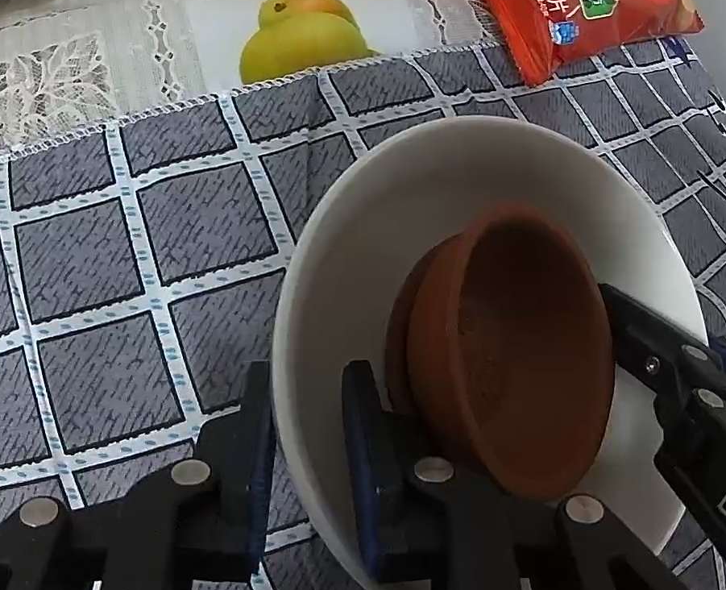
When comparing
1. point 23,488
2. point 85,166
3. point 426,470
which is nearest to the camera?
point 426,470

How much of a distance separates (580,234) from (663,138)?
150 millimetres

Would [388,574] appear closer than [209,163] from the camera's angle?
Yes

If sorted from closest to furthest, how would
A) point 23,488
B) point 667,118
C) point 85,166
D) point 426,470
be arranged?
point 426,470 < point 23,488 < point 85,166 < point 667,118

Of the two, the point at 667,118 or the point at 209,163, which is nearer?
the point at 209,163

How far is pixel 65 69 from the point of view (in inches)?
5.73

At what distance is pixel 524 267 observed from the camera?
0.420 feet

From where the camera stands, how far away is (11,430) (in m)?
0.12

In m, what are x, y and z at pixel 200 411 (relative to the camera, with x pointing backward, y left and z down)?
(-0.133, 0.045, 0.034)

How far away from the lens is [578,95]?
221mm

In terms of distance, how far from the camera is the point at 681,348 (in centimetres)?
11.2

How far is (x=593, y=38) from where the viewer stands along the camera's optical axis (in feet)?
0.63

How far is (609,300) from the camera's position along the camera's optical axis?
0.14m

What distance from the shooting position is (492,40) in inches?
8.28

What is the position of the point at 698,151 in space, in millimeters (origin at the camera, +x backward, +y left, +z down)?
(-235, -200, -77)

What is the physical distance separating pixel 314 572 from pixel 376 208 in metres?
0.10

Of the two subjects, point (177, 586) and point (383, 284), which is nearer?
point (177, 586)

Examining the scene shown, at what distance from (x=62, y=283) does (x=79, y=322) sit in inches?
0.54

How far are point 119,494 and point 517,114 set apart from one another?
0.21 m

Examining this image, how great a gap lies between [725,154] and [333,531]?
0.992 feet

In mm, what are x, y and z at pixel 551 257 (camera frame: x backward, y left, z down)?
(-126, -51, -9)

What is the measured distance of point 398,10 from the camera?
196 millimetres

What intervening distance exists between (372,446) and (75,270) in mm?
106
